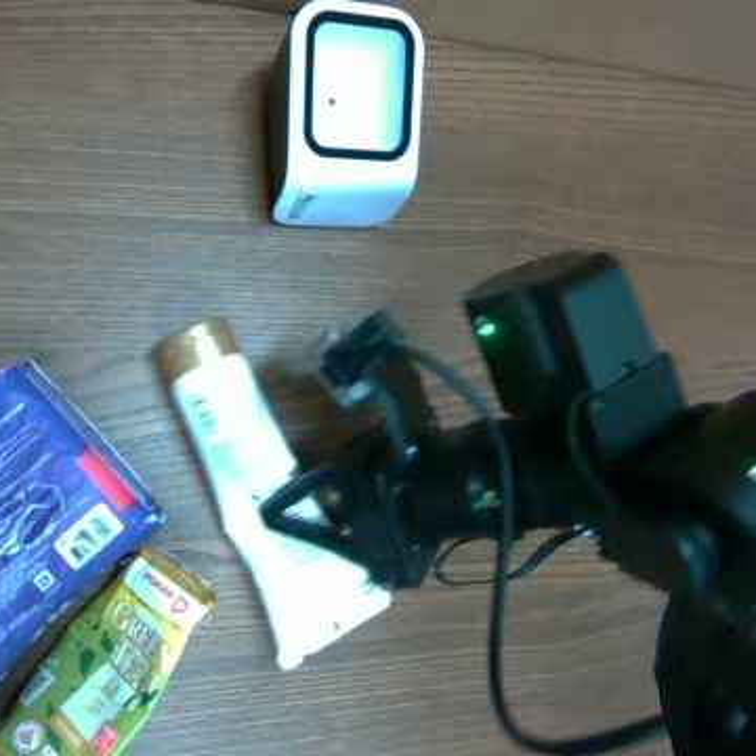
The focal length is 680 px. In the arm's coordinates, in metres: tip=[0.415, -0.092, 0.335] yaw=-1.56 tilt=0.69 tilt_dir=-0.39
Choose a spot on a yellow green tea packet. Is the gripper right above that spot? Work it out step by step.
Yellow green tea packet: pixel (101, 679)
Going straight down, the gripper lands at: (119, 526)
Error right in the picture ≈ -0.004 m
Error up in the picture ≈ -0.082 m
Picture right, in the arm's axes = (cos(yaw), sin(yaw)) = (cos(-1.56), sin(-1.56)) = (0.011, -1.000)
Picture up, in the arm's axes = (-sin(yaw), cos(yaw)) = (1.000, 0.011)
Move = error right × picture right + error up × picture up = -0.004 × (0.011, -1.000) + (-0.082) × (1.000, 0.011) = (-0.082, 0.003) m
Goal = tip + move = (0.415, -0.092) + (-0.082, 0.003) = (0.333, -0.089) m
Distance to move = √((-0.082)² + 0.003²) = 0.082 m
Lined up (within 0.02 m)? 0.082 ≥ 0.02, so no
